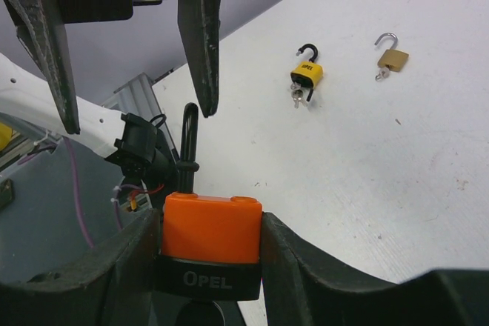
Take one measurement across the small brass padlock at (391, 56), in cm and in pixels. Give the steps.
True size ≈ 4.0 cm
Edge pixels: (382, 56), (408, 56)
Size in the image = 408 - 382 = 26 px
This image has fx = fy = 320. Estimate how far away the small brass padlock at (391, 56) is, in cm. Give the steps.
Distance from the camera = focal length × true size / size in the image = 320 × 4.0 / 26 = 49.2 cm
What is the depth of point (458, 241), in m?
0.40
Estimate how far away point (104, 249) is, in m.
0.10
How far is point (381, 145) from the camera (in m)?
0.49
